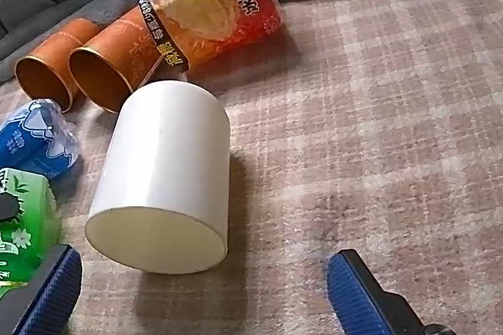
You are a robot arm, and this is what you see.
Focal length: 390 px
Q1. If the hand sits mid-frame, which side of it, left or right, has more room to spare because of the white cup?
A1. right

Q2. To keep the white cup in the shot while discarding one half, left or right, which half goes?
A2. right

